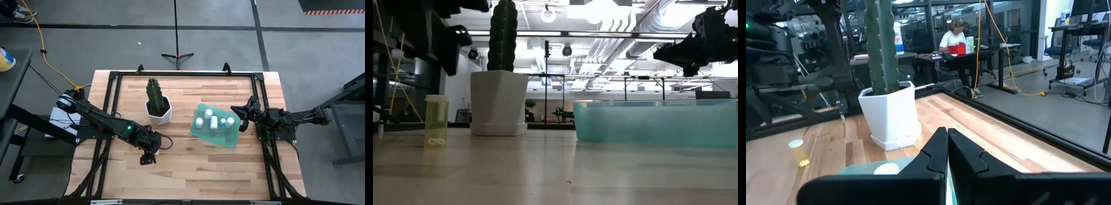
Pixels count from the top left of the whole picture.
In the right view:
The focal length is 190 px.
The surface at column 883, row 105 and the desk near column 990, row 49: distance, in m? Round it. Reply in plain English.
The distance of the surface at column 883, row 105 from the desk near column 990, row 49 is about 2.8 m.
From the camera's viewpoint, is the surface at column 883, row 105 closer in than the desk near column 990, row 49? Reply YES or NO.
YES
Camera-to-surface at column 906, row 38 range, in m? Round it. Reply in plain English.
As far as I can tell, the surface at column 906, row 38 is 3.5 m from the camera.
The surface at column 922, row 30 is how far from the camera, in m? Round it. Reply in plain English.
As far as I can tell, the surface at column 922, row 30 is 3.5 m from the camera.
Say the depth of the surface at column 951, row 11. Answer in m. Round it. Reply in plain English.
From the viewpoint of this photo, the surface at column 951, row 11 is 3.6 m away.
what's the real distance the surface at column 1096, row 138 to the surface at column 951, row 11
Answer in m. Round it. Reply in plain English.
A straight line from the surface at column 1096, row 138 to the surface at column 951, row 11 would be 3.0 m long.
Estimate the distance from the camera to the surface at column 1013, row 85. Answer in m. Round it. Reply in plain English.
The camera is separated from the surface at column 1013, row 85 by 3.5 m.
What is the depth value of the surface at column 1096, row 138, in m? Round it. Reply in plain English.
The depth at the surface at column 1096, row 138 is 1.7 m.
